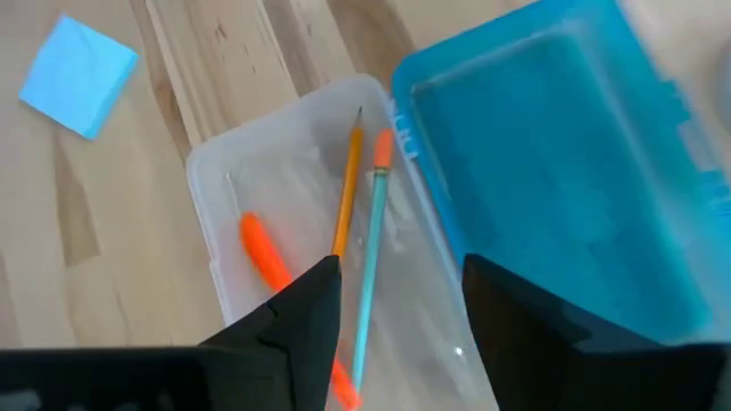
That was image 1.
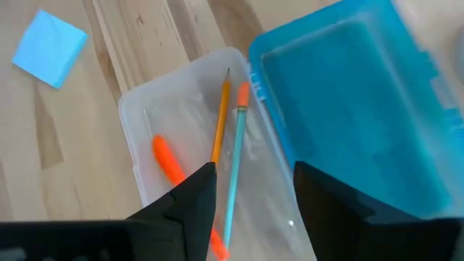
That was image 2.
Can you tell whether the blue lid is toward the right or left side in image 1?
right

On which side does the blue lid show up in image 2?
right

